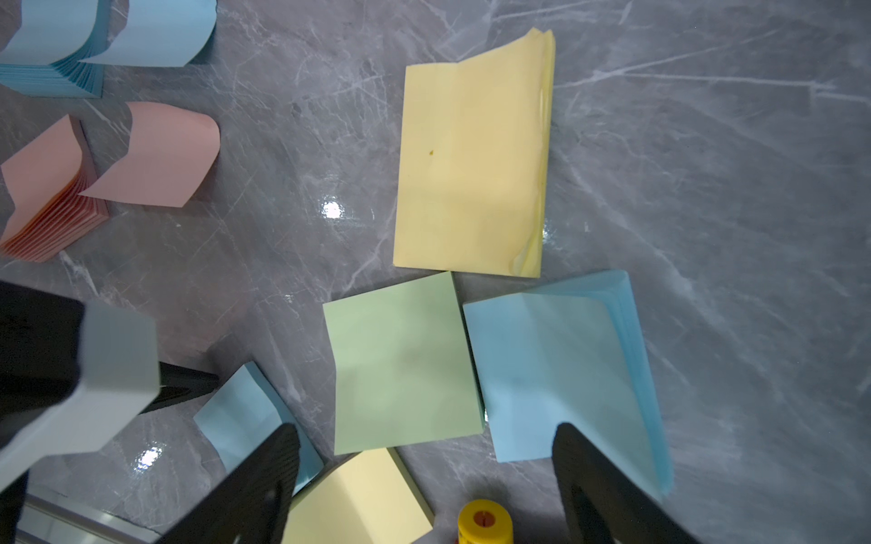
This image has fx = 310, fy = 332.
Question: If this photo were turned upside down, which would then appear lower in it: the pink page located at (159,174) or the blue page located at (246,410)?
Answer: The pink page.

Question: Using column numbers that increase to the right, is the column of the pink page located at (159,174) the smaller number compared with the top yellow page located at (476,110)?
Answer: Yes.

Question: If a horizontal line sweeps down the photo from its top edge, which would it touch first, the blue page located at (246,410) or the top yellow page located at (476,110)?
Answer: The top yellow page.

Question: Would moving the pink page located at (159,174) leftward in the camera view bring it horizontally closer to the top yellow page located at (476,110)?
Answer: No.

